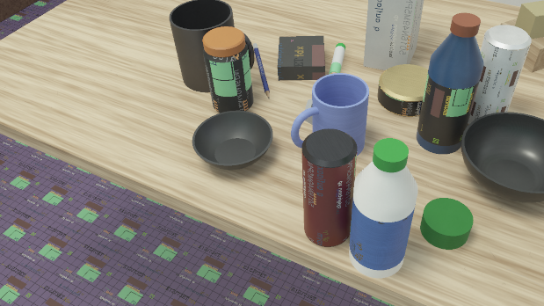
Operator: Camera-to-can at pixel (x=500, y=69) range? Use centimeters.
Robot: 60
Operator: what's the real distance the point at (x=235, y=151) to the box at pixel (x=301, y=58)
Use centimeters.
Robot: 20
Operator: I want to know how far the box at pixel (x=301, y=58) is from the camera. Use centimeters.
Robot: 77
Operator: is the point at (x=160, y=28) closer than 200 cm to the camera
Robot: yes
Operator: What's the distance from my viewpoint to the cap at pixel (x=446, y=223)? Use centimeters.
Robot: 54
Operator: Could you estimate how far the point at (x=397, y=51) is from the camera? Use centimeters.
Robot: 75
